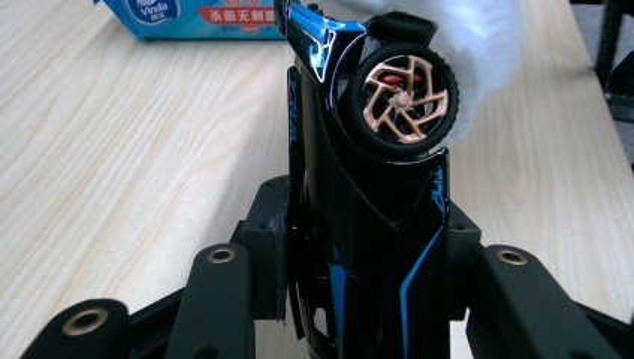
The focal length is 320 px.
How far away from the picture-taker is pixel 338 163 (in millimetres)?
69

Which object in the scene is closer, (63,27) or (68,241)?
(68,241)

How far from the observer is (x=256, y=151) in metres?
0.198

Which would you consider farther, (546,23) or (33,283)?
(546,23)

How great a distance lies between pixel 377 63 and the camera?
0.212ft

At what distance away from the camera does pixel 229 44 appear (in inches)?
10.04

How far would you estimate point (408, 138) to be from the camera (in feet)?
0.216

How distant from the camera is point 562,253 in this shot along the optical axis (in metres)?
0.164

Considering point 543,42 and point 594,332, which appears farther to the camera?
point 543,42

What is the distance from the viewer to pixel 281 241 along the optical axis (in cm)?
7.9

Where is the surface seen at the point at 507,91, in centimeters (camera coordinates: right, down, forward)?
(13.6, -6.1, 22.7)

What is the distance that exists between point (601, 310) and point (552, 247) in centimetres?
3.2

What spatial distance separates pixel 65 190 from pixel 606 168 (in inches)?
12.53

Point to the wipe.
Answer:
(485,45)

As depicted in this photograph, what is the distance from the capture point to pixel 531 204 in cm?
17.9

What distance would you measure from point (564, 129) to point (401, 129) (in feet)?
0.667

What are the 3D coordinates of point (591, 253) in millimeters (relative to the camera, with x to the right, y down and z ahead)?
(141, 38, 164)

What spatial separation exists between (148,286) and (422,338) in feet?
0.444
